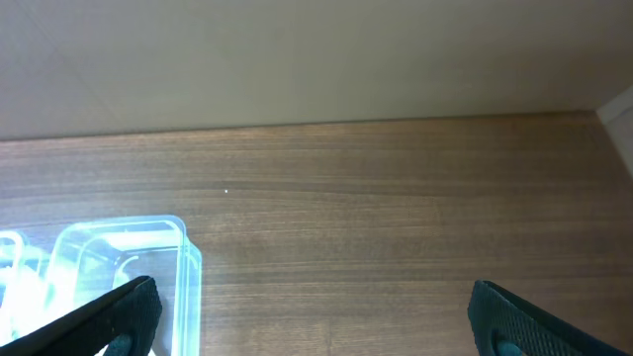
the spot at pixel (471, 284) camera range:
41.7 cm
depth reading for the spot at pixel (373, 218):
45.1 cm
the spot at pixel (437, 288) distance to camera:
41.4 cm
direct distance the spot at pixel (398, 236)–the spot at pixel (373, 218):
4.2 cm
